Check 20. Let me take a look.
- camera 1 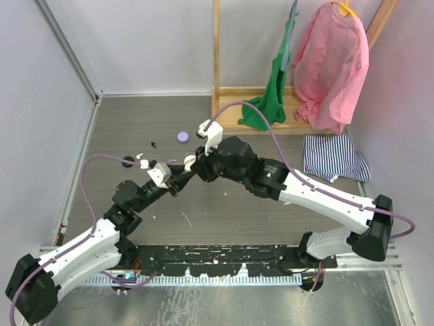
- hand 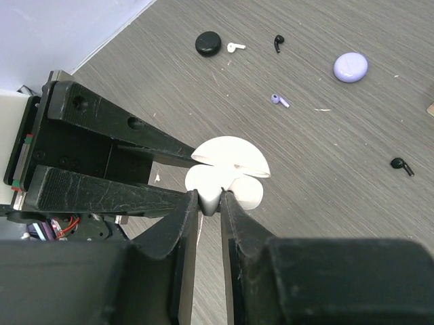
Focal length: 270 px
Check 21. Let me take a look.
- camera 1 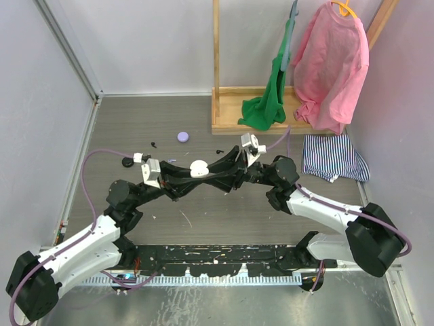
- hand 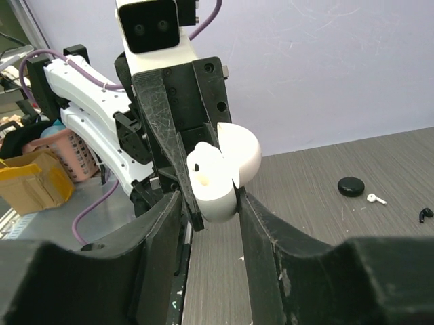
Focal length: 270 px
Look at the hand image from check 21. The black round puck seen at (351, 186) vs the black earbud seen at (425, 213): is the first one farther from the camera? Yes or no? Yes.
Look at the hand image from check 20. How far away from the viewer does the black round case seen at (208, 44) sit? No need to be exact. Approximately 484 millimeters.
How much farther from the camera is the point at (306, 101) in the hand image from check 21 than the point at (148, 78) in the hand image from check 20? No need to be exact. 186 millimeters.
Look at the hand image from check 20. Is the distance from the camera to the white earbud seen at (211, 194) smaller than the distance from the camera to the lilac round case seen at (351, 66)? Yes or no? Yes.
